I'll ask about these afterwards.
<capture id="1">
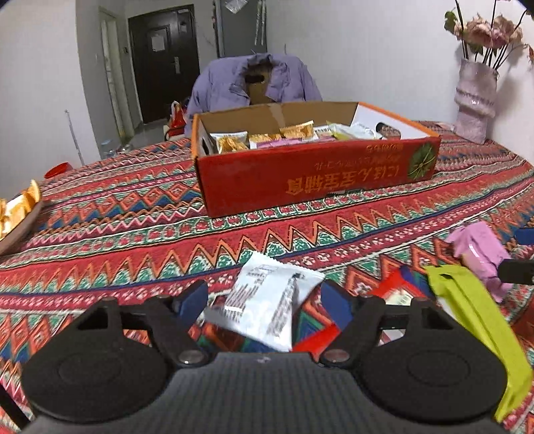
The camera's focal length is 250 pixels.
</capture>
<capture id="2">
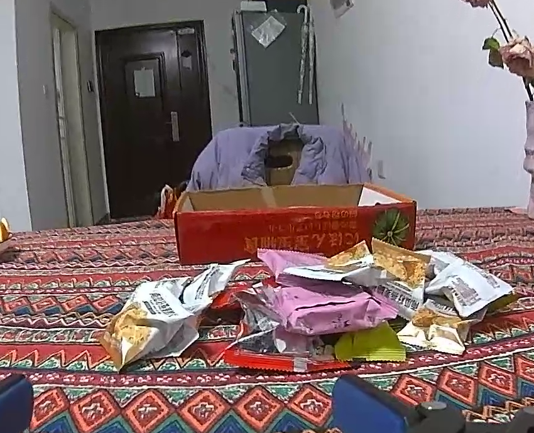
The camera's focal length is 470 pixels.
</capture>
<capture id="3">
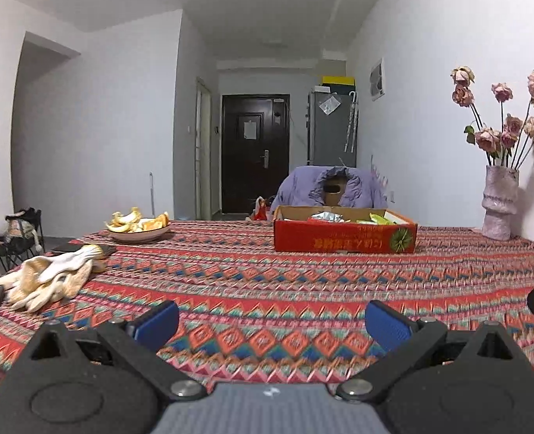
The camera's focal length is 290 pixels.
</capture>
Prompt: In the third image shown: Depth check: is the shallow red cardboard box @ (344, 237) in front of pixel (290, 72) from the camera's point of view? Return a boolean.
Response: true

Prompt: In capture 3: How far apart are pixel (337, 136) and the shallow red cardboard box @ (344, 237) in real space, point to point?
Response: 283.4 centimetres

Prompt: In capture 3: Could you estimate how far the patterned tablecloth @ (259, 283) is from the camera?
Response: 46.4 centimetres

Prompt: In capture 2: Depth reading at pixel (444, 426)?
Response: 8.5 centimetres

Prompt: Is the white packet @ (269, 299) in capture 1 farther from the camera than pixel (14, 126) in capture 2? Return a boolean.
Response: false

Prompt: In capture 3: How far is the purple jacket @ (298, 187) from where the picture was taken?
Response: 154.1 centimetres

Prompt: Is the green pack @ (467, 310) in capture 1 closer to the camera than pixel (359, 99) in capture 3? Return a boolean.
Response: true

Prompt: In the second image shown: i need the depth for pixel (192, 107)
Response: 489.1 centimetres

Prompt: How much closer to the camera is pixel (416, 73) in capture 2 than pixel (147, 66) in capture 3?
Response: 97.8 centimetres

